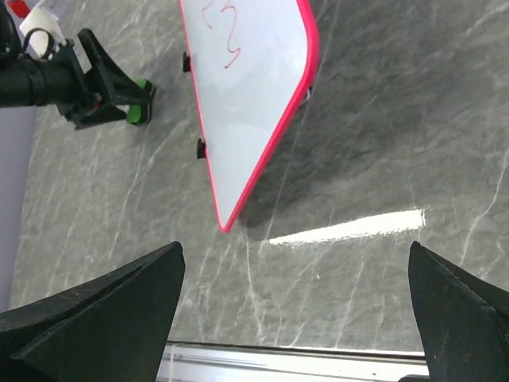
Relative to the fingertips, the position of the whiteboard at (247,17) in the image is higher.
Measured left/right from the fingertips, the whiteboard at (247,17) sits 4.7 cm to the left.
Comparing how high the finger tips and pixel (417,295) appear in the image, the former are higher.
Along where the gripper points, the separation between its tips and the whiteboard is 24.6 cm.
